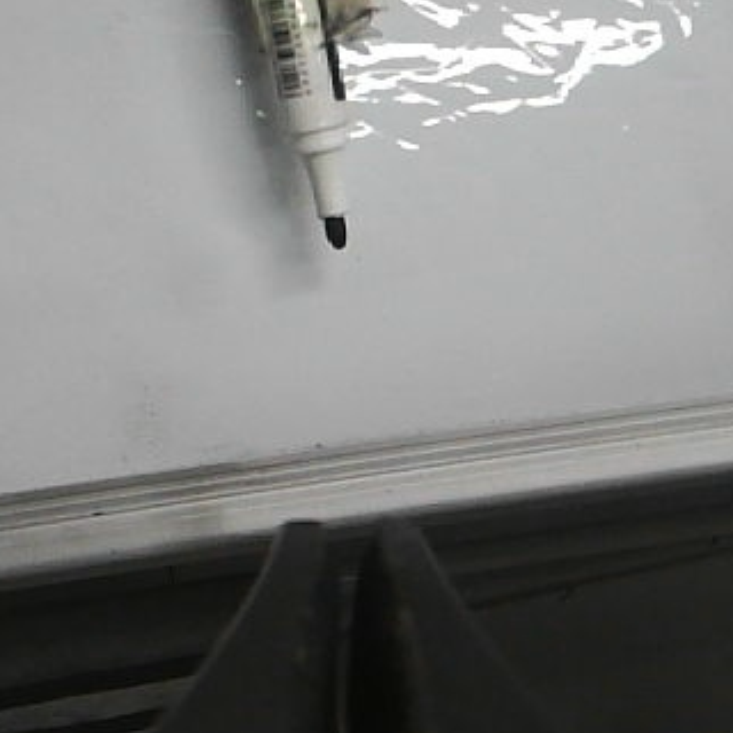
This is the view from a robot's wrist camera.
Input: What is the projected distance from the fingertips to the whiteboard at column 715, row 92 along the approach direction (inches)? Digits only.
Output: 6.3
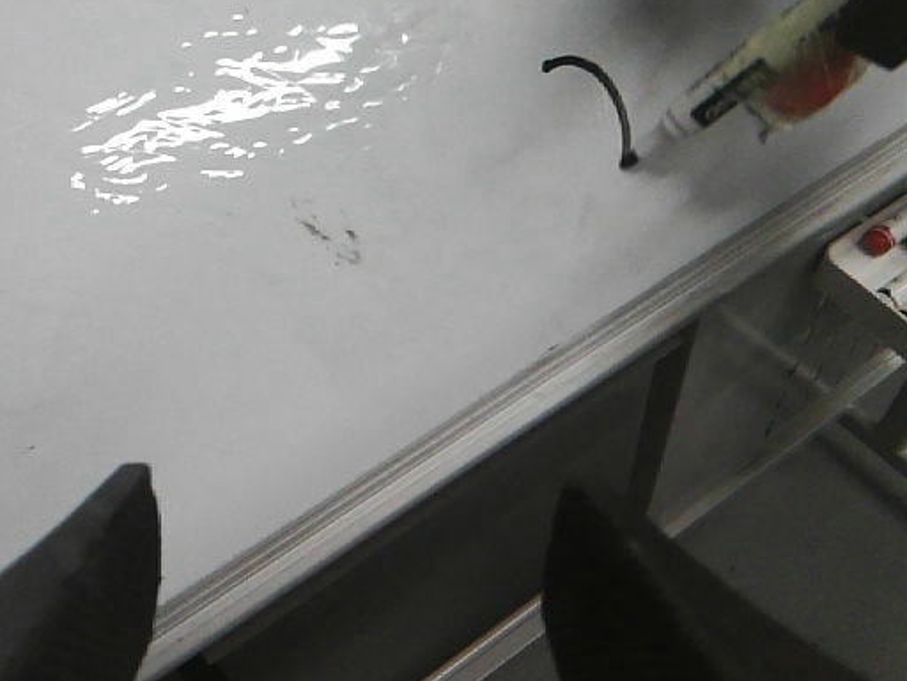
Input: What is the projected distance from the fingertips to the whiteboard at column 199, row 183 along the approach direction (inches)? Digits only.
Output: 6.4
